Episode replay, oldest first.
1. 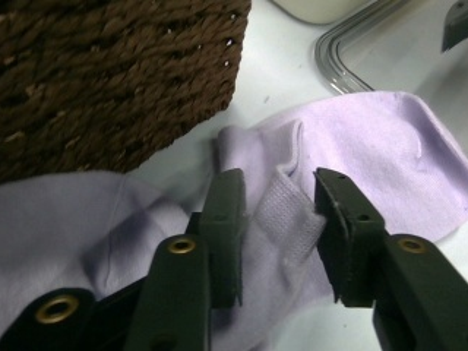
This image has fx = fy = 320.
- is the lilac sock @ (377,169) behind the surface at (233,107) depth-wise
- no
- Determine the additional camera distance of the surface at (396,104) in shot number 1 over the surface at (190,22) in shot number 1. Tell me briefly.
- Something like 5.4 cm.
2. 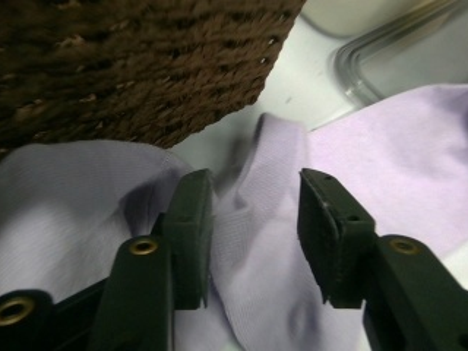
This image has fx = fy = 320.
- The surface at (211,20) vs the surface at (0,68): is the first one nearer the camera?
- no
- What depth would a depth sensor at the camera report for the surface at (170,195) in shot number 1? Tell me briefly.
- 13.2 cm from the camera.
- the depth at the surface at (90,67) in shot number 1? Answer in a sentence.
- The depth is 8.6 cm.
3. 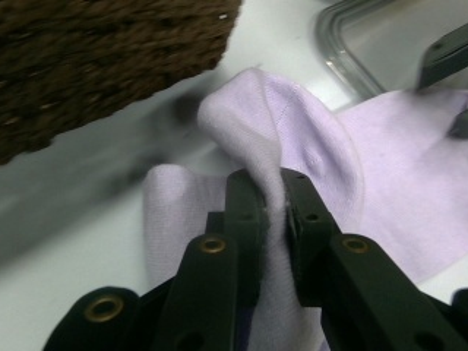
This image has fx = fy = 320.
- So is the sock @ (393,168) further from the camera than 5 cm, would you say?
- yes
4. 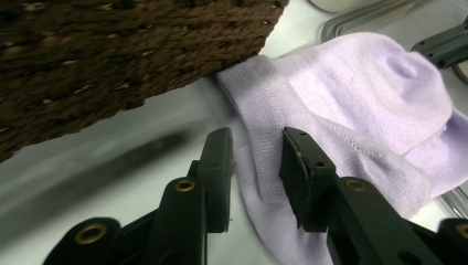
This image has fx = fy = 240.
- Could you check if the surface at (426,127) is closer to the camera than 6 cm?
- no
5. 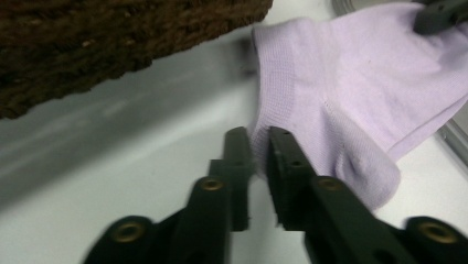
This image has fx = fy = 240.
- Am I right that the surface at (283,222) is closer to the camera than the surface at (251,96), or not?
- yes
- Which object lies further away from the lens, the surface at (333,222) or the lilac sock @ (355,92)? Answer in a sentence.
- The farther one is the lilac sock @ (355,92).
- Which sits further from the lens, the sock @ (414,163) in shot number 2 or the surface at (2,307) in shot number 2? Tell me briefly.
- the sock @ (414,163) in shot number 2
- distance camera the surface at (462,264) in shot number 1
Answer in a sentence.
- It's 13.5 cm away.
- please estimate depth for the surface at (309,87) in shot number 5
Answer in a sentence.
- It's about 10.8 cm away.
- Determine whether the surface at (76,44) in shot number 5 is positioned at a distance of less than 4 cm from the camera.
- no
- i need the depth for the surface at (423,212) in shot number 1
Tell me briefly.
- Roughly 12.8 cm from the viewpoint.
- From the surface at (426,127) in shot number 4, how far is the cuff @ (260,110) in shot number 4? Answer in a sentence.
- I get 10.8 cm.
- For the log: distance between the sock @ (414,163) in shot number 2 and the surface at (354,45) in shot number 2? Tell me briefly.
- Roughly 9.3 cm.
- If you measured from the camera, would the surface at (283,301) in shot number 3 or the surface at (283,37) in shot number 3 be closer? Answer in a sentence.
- That's the surface at (283,301) in shot number 3.
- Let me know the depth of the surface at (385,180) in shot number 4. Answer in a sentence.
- That's 10.3 cm.
